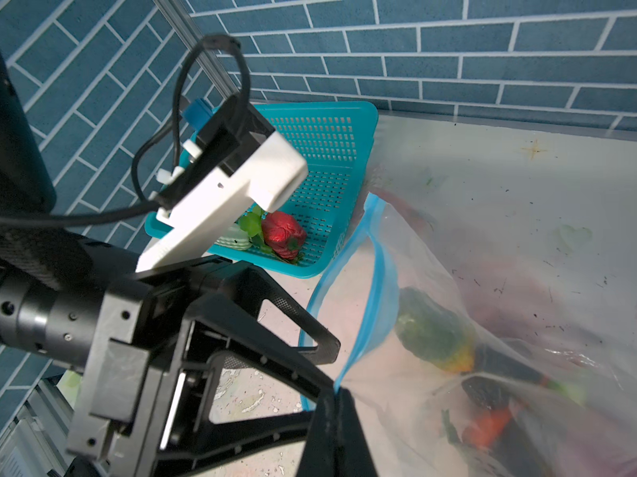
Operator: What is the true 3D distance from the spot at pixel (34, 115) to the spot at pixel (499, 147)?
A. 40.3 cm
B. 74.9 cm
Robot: B
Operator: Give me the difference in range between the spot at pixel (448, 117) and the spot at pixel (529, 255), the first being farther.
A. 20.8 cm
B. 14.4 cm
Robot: B
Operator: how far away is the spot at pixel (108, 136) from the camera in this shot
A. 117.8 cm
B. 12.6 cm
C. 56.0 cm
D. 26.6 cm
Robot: C
